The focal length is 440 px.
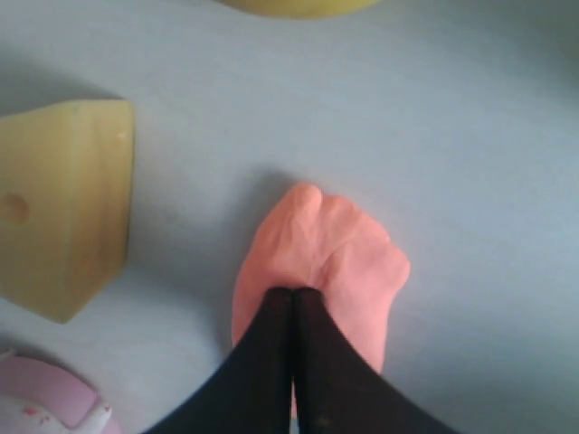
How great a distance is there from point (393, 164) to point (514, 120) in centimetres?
3.2

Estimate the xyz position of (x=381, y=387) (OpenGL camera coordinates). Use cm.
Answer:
(1.5, -3.1, -7.3)

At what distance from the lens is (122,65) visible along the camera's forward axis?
0.123 metres

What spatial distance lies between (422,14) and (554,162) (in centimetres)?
5.1

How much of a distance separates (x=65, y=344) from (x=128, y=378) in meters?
0.025

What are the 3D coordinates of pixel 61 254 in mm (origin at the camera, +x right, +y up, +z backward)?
(-54, -13, -107)

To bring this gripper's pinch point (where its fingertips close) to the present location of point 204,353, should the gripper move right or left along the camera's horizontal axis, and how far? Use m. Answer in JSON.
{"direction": "left", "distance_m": 0.029}

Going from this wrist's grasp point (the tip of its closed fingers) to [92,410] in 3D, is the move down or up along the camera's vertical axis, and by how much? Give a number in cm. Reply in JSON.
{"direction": "down", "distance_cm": 3.5}

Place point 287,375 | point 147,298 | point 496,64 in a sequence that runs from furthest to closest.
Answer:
point 147,298
point 496,64
point 287,375

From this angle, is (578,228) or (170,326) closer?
(578,228)

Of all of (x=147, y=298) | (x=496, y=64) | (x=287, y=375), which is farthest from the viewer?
(x=147, y=298)

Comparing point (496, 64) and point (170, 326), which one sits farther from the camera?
point (170, 326)

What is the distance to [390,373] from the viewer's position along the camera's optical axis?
5.61 inches

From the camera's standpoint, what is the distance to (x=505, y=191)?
0.120 meters

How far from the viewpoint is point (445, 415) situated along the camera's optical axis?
145mm

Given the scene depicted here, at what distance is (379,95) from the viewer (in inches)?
4.60

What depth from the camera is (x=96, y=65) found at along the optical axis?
0.124 m

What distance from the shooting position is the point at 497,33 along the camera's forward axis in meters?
0.109

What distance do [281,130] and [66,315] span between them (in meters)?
0.073

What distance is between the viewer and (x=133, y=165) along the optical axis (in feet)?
0.433

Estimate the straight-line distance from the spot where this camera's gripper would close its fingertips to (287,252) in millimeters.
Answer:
19

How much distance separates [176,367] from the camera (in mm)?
153

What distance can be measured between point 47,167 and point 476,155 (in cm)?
10.5

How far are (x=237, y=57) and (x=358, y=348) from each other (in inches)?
3.36

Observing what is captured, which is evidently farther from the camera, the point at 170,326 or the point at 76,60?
the point at 170,326

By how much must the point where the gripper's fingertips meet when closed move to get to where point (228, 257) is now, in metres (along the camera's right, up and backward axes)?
(-0.020, 0.016, -0.017)

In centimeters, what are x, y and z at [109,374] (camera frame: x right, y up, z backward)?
(-6.2, -6.1, -15.7)
